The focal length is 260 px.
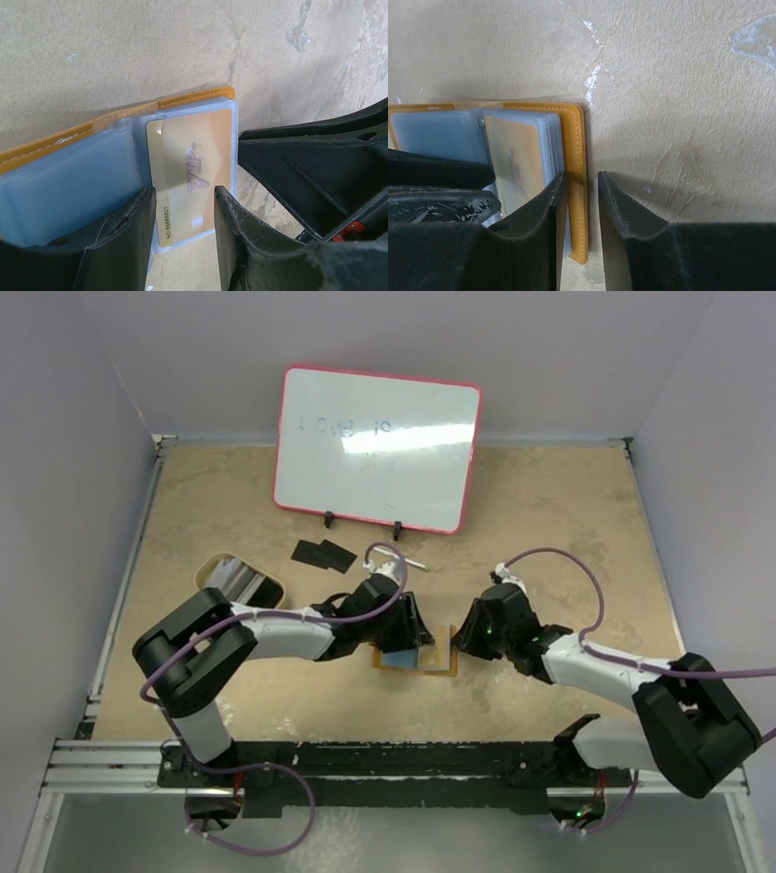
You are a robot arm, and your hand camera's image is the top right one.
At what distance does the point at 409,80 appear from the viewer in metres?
0.213

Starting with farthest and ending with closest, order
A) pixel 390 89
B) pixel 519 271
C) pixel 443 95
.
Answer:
pixel 390 89
pixel 443 95
pixel 519 271

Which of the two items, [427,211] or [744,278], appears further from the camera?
[427,211]

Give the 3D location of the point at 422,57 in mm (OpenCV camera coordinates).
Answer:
(-118, -65, 196)

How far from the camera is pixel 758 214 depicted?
0.118 m

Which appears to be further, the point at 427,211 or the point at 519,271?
the point at 427,211

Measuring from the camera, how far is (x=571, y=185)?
0.156 metres

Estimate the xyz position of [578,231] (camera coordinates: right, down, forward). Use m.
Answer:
(-0.002, 0.054, 0.165)

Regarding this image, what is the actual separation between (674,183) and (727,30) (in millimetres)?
72

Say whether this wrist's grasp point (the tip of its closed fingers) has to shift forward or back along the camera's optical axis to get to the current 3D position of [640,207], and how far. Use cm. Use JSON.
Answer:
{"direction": "back", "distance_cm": 5.7}

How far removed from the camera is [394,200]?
12.5 cm

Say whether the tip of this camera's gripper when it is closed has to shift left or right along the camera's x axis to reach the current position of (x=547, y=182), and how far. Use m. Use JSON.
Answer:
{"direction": "left", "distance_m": 0.020}

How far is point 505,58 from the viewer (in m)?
0.160

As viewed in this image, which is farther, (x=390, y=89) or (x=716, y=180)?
(x=390, y=89)

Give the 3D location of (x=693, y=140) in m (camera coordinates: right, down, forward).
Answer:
(0.052, -0.002, 0.122)

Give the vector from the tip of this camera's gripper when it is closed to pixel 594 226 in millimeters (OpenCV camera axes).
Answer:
(8, 34, 18)

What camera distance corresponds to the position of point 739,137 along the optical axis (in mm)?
112

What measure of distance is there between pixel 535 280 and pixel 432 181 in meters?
0.138

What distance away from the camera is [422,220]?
0.446 ft

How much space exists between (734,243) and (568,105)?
0.398 feet

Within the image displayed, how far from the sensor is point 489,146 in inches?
7.04

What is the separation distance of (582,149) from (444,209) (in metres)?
0.080

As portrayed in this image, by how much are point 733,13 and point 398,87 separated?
9.70 inches

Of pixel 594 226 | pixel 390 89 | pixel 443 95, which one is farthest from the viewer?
pixel 390 89

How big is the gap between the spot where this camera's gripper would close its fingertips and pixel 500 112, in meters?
0.068

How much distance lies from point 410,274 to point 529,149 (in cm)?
12.3

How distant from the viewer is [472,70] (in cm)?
17.6
